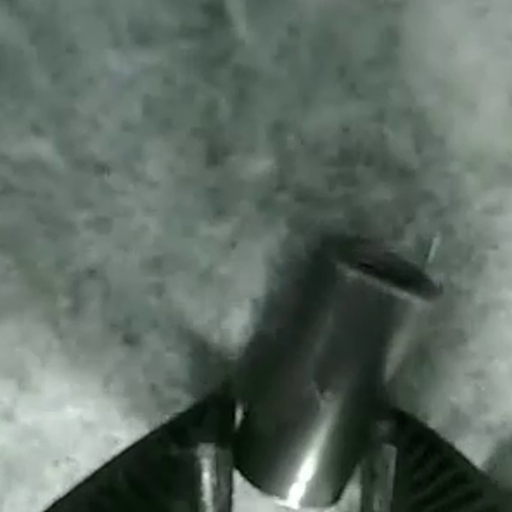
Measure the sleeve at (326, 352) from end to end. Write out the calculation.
True span ≈ 3.9 cm
Opposite edges: (260, 490), (380, 244)
Apparent span = √((380 − 260)² + (490 − 244)²) = 274 px
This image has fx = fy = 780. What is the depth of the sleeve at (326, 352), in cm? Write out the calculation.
Distance = focal length × true span ÷ apparent span = 780 × 3.9 ÷ 274 = 11.1 cm
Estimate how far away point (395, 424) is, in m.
0.114
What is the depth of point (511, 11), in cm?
10.1
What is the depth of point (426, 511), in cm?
9.9
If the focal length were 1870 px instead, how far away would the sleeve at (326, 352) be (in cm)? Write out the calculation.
Distance = focal length × true span ÷ apparent span = 1870 × 3.9 ÷ 274 = 26.6 cm
